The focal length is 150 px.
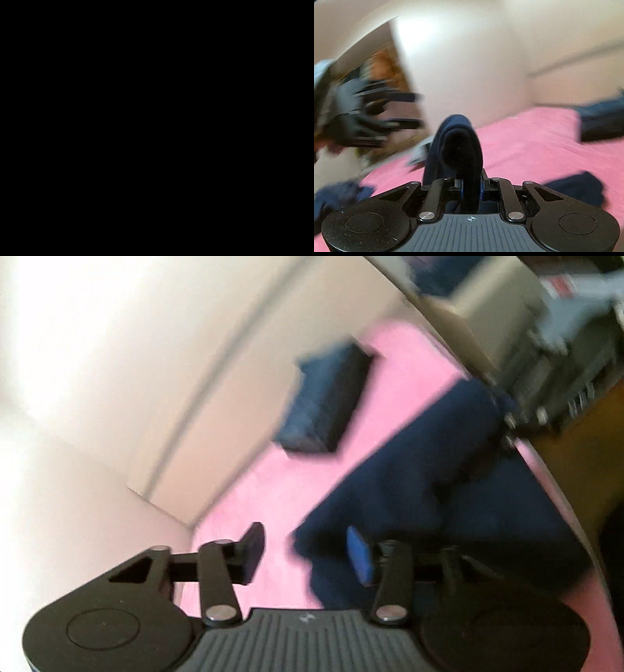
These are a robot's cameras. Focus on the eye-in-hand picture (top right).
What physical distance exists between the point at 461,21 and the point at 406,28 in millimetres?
686

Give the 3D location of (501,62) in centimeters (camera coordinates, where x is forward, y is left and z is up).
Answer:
(157.9, -35.2, 72.0)

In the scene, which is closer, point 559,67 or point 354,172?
point 559,67

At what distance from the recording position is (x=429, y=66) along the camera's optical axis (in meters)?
1.626

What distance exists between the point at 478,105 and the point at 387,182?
1.202 metres

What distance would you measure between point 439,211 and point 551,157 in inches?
17.78

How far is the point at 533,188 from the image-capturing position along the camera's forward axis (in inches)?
3.12

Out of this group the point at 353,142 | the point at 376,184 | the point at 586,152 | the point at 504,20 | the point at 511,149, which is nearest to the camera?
the point at 353,142

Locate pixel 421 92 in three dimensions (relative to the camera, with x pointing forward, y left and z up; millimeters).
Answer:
(1686, 556, 396)

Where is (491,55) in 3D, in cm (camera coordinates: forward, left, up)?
(157.1, -25.0, 80.3)

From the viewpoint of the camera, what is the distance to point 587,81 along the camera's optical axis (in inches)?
26.23

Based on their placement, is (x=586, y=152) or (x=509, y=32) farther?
(x=509, y=32)

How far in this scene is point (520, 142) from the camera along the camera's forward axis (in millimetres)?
655

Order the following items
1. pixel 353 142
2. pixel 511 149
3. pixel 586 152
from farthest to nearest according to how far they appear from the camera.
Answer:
pixel 511 149
pixel 586 152
pixel 353 142

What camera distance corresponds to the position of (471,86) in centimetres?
164.6

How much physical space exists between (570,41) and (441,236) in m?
1.070

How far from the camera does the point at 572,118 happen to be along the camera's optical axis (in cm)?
62.6

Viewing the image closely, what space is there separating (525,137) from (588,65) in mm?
581

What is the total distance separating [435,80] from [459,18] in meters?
0.837

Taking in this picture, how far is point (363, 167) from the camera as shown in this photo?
80.70 inches

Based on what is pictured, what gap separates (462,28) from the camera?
4.991 ft

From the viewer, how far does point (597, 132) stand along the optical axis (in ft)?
1.156

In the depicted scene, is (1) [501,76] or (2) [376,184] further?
(1) [501,76]
